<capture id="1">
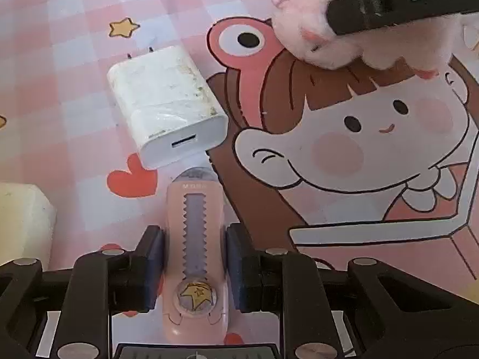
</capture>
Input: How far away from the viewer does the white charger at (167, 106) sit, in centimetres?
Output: 18.2cm
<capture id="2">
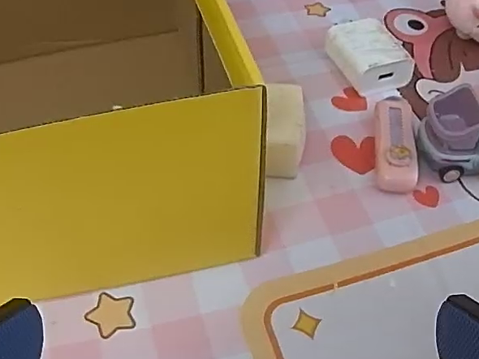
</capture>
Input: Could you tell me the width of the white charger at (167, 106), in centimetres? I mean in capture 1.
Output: 4.2cm
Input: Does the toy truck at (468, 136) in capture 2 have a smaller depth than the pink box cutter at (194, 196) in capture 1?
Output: no
